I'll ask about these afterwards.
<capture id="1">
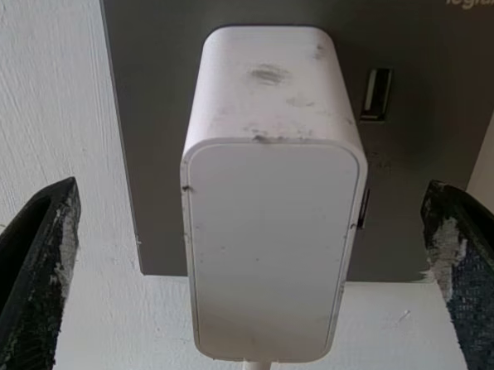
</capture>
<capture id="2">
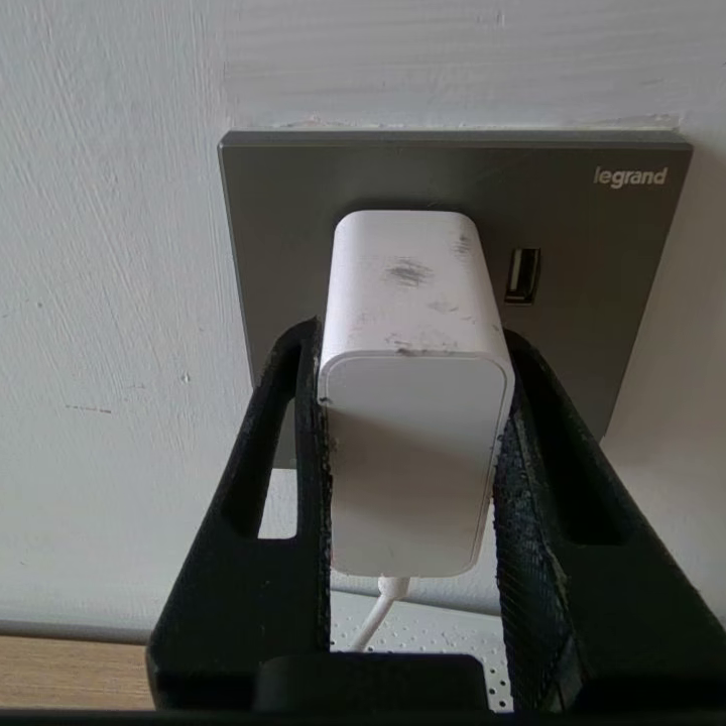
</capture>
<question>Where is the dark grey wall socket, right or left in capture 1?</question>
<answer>left</answer>
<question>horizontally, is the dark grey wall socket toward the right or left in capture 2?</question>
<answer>right</answer>
